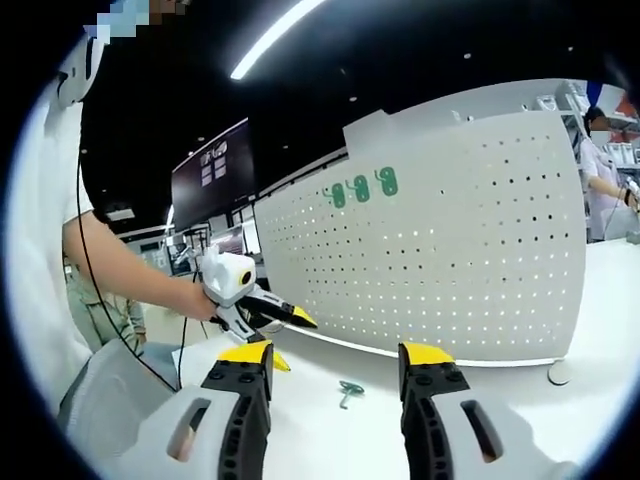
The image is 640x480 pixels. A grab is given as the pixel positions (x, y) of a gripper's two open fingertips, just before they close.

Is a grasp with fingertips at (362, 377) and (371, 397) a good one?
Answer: No

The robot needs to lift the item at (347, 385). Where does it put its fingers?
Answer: [[334, 403], [362, 380]]

